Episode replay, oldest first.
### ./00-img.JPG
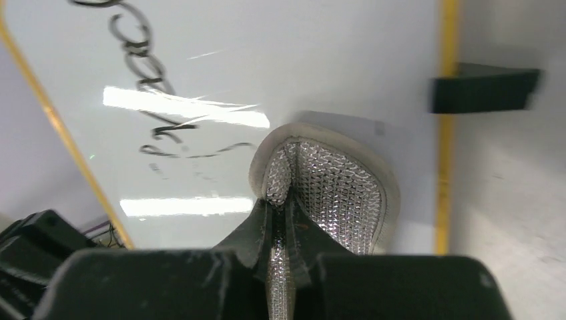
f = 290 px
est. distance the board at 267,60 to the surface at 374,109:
5.3 cm
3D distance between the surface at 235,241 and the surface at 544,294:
15.4 cm
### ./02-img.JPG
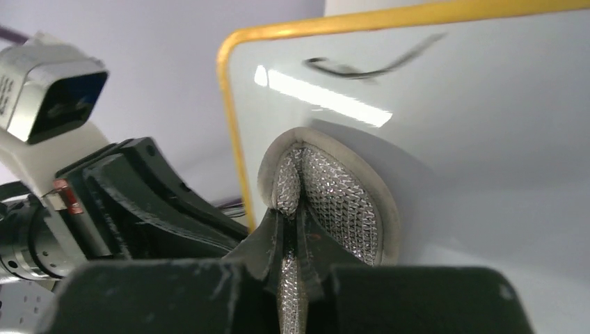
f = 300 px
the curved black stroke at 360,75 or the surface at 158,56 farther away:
The surface at 158,56
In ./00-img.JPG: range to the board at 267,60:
13.0 cm
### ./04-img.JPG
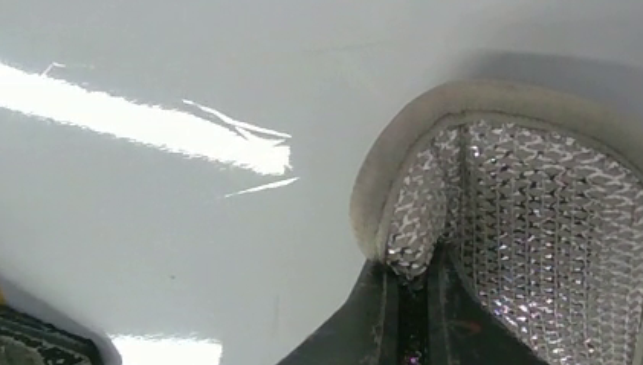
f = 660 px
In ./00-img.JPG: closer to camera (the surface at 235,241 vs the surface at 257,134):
The surface at 235,241
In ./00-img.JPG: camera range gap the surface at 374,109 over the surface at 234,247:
4.8 cm
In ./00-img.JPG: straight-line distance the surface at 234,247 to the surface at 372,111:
8.7 cm
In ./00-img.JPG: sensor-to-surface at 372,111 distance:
13.0 cm
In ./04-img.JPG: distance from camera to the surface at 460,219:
14.1 cm
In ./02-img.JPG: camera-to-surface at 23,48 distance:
13.5 cm
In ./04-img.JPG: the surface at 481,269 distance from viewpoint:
14.4 cm
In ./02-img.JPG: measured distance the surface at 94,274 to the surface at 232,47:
10.4 cm
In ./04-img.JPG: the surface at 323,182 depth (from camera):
16.5 cm
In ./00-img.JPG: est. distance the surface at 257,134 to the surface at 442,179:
9.6 cm
